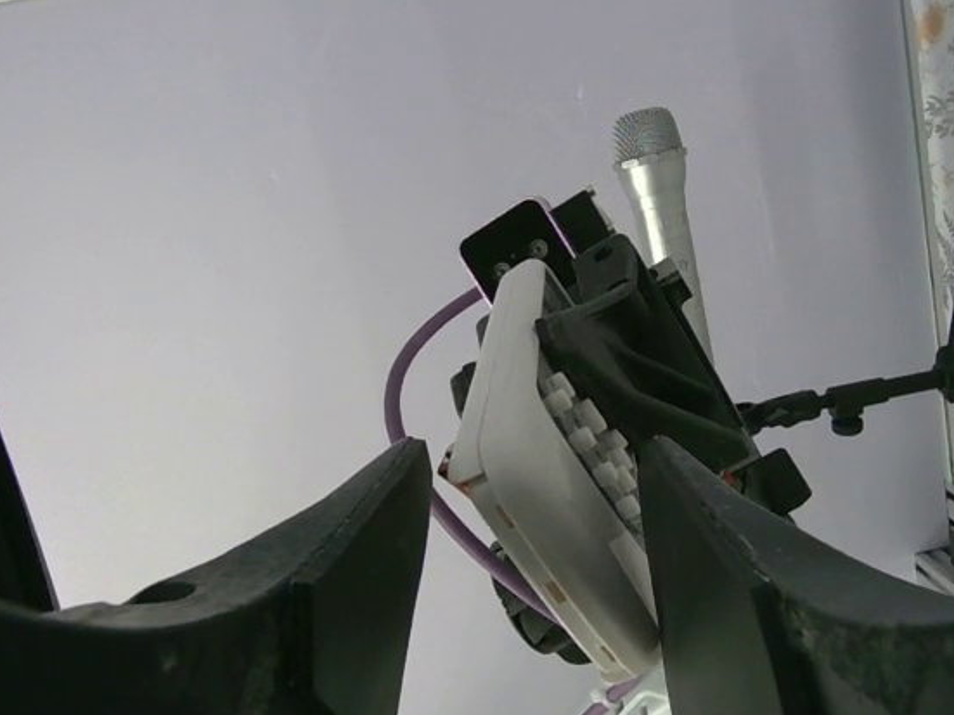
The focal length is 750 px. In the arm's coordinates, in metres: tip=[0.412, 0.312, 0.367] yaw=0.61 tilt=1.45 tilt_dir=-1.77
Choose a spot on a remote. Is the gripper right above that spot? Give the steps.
Remote: pixel (554, 450)
Spot straight below the gripper: (570, 440)
Offset right in the image ≈ -0.002 m
Offset up in the image ≈ 0.018 m
Image right, in the arm's axes = (cos(yaw), sin(yaw)) = (cos(0.61), sin(0.61)) = (0.820, 0.573)
Image up, in the arm's axes = (-sin(yaw), cos(yaw)) = (-0.573, 0.820)
Move = offset right × image right + offset up × image up = -0.002 × (0.820, 0.573) + 0.018 × (-0.573, 0.820) = (-0.012, 0.014) m
New position = tip + move = (0.412, 0.312) + (-0.012, 0.014) = (0.400, 0.326) m
Distance to move = √((-0.012)² + 0.014²) = 0.018 m
Lined up (within 0.02 m)? 0.018 < 0.02, so yes
